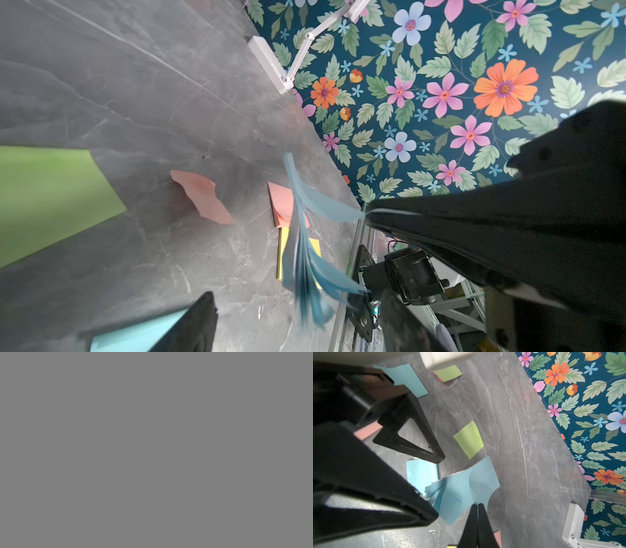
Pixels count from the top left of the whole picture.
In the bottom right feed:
<question>Would a ruler show the green page at (469, 439) as wider than 5 inches? (yes/no)</question>
<answer>No.</answer>
<question>What's the distance from my viewpoint to the green page at (469, 439)? Answer in a sentence.</question>
<answer>I'd say 12.0 inches.</answer>
